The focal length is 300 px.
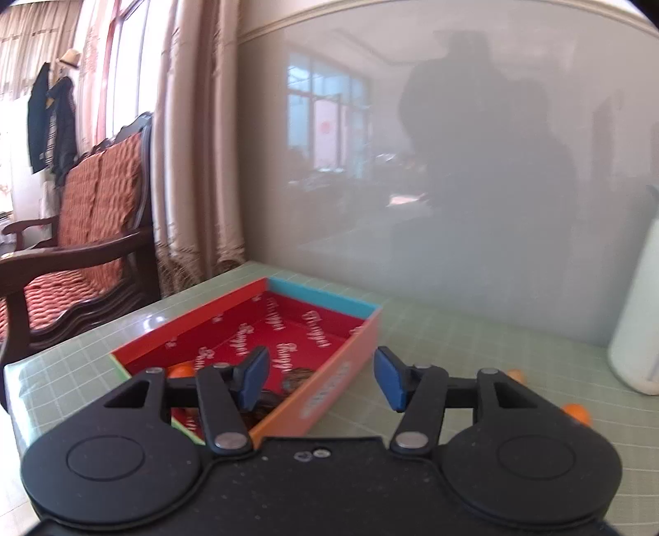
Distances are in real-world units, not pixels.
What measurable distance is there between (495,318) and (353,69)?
1.596ft

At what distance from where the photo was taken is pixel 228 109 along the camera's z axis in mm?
540

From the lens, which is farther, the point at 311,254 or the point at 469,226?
the point at 311,254

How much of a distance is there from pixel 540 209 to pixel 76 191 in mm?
1776

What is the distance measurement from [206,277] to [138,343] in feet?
1.402

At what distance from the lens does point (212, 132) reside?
56.3 centimetres

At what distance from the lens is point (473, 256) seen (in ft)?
1.422

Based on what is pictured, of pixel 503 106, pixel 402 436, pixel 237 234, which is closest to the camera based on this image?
pixel 402 436

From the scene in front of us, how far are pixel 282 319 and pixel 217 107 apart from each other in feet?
1.488

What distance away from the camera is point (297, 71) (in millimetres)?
503

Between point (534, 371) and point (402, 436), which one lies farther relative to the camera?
point (534, 371)

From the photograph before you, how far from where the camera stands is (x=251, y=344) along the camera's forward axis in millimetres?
359

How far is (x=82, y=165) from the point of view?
1078 millimetres

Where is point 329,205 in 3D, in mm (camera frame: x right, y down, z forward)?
(12, -139, 558)

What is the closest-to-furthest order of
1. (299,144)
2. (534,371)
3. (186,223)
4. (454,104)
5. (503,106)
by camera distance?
(534,371), (503,106), (454,104), (299,144), (186,223)

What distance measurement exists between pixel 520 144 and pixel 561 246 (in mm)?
159

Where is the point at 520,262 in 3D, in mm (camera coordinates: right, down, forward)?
(296, -29, 391)

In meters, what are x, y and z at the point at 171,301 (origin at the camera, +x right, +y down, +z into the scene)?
(-0.245, 0.033, 0.454)

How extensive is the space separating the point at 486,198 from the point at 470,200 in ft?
0.083

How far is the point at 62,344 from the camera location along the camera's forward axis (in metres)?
0.313

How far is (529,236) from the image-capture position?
14.69 inches

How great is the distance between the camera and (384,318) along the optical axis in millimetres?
425

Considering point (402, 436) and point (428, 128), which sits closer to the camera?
point (402, 436)
